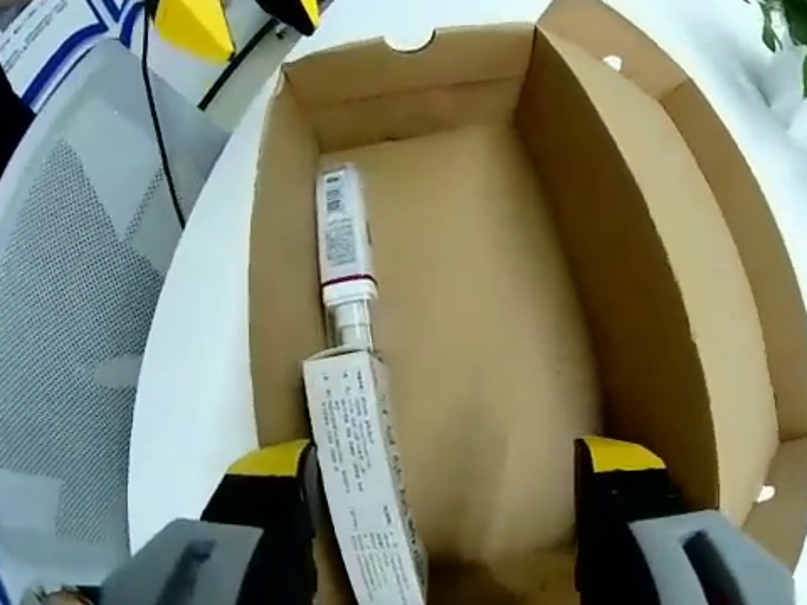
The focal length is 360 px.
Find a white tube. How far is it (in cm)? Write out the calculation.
Location: (347, 274)
Edges: (319, 262), (370, 256)
Span in the image = sqrt((370 - 319)**2 + (262 - 256)**2) = 51 px
Physical span ~ 2.7 cm
Distance = focal length * physical span / span in the image = 360 * 2.7 / 51 = 19.1 cm
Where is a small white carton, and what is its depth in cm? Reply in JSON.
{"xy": [347, 387], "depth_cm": 12.7}
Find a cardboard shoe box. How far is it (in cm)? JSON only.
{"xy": [570, 288], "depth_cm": 20.2}
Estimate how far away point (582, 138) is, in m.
0.16
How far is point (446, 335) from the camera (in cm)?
19.5
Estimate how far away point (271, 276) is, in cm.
13.1
